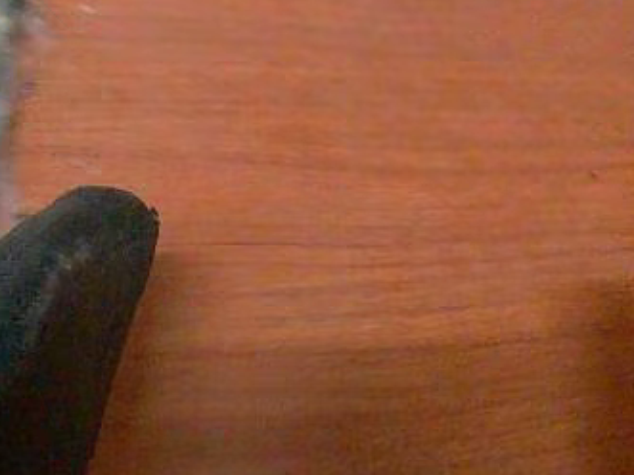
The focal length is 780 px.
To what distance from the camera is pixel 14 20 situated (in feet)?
0.511

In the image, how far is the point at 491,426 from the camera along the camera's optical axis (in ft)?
0.396

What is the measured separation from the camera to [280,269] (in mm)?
132

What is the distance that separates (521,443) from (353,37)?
9.9 centimetres

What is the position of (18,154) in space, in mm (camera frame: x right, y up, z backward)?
(-53, 15, -137)

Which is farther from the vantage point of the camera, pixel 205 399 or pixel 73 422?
pixel 205 399

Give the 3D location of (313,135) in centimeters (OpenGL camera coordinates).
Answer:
(-0.1, 2.1, -15.4)

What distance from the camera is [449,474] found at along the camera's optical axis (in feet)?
0.379

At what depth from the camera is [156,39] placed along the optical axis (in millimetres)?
165

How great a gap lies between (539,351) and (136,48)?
0.330ft

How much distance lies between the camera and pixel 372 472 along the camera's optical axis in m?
0.114

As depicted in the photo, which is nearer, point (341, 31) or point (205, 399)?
point (205, 399)

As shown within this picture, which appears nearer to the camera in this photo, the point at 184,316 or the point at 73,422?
the point at 73,422

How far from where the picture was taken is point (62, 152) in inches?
5.51

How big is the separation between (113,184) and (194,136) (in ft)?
0.063

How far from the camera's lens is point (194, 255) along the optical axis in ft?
0.428

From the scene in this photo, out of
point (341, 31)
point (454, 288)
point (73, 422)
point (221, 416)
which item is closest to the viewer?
point (73, 422)

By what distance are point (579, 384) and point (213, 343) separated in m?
0.060

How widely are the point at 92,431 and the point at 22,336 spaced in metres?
0.021

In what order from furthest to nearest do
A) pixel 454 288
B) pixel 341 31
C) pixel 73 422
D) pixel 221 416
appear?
pixel 341 31
pixel 454 288
pixel 221 416
pixel 73 422

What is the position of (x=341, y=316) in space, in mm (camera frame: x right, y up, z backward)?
(4, -13, -128)

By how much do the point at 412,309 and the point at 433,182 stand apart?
0.031m

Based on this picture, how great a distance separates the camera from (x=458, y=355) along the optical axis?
0.128m
